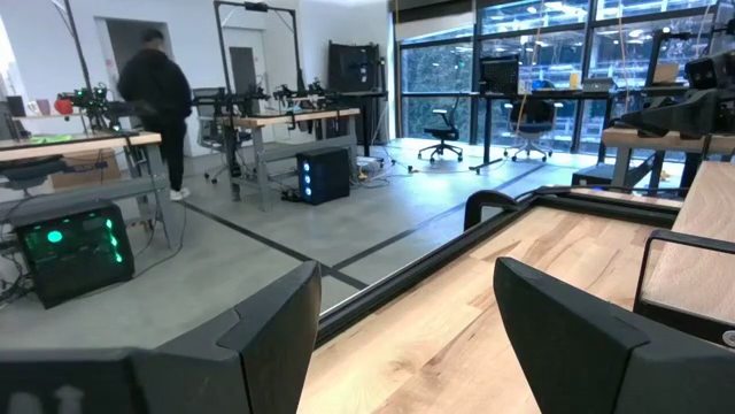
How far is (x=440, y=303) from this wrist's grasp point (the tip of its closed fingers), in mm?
358

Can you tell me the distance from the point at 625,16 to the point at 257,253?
4.48 meters

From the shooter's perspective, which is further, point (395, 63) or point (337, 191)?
point (395, 63)

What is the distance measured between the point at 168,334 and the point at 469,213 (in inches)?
67.16

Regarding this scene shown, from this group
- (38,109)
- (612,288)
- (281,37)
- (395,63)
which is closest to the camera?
(612,288)

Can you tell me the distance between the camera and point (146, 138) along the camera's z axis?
2.45 m

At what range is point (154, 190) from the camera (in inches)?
104.08

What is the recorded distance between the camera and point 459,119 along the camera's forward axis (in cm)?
524.1

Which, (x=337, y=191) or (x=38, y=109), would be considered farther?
(x=337, y=191)

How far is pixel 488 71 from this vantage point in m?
4.05

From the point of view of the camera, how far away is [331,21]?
4.86 meters

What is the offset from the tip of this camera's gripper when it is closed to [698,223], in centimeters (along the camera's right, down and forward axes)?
(22.8, -1.0, 15.8)

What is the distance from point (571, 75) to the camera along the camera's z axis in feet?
12.83

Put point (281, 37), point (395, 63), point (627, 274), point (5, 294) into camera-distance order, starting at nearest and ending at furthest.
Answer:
point (627, 274)
point (5, 294)
point (281, 37)
point (395, 63)

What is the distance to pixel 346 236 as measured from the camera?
2.90 m

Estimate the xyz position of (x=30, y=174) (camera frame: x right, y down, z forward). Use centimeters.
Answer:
(-216.0, -23.1, 233.0)

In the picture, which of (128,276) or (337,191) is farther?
(337,191)

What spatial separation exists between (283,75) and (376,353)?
205.58 inches

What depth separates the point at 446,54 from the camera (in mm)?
5168

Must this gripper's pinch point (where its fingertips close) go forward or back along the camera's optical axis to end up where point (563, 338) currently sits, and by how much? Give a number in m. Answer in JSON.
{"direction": "back", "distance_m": 0.036}

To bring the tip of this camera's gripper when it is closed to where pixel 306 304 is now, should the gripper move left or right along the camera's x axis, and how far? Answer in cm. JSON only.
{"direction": "left", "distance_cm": 2.6}

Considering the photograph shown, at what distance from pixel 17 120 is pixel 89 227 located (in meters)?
1.06

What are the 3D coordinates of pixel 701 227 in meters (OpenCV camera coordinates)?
(0.234, 0.012, 0.261)

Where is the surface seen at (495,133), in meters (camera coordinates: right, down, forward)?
(1.677, -1.036, 5.014)

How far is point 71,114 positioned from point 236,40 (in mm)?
2804

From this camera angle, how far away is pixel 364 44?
513.0 centimetres

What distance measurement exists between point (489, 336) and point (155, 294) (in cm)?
230.1
